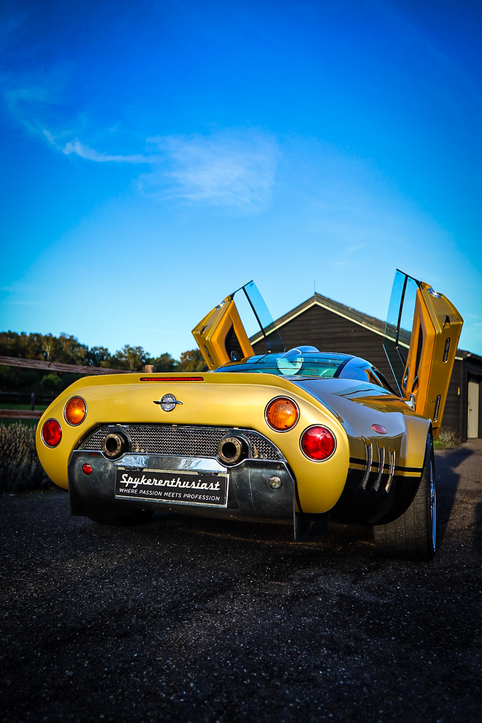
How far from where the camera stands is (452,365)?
4.60 metres

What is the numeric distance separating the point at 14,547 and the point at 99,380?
119cm

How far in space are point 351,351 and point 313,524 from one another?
14.4m

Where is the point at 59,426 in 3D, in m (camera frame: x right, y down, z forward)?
(-1.04, 0.37, 2.62)

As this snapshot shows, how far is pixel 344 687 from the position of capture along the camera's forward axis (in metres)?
1.45

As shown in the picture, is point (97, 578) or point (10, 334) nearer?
point (97, 578)

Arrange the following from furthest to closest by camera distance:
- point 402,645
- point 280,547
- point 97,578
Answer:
point 280,547
point 97,578
point 402,645

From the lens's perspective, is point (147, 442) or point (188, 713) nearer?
point (188, 713)

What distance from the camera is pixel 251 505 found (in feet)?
7.18

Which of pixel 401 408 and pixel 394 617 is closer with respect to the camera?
pixel 394 617

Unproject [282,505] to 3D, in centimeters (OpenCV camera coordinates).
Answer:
(19, 67, 214)

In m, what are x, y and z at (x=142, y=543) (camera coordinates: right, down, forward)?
(-0.63, 1.16, 2.92)

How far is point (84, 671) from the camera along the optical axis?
1489mm

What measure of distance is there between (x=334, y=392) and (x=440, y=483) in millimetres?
4259

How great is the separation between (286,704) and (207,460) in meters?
1.12

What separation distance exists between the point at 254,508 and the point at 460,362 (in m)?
14.7

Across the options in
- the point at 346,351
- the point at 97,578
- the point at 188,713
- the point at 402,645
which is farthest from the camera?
the point at 346,351

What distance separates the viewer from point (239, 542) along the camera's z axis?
9.73 feet

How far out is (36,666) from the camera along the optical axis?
1.51 m

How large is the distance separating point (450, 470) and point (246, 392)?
645 centimetres

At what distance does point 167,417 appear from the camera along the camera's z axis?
239 cm

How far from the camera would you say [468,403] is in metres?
16.3

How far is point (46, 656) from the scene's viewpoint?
1.58 m
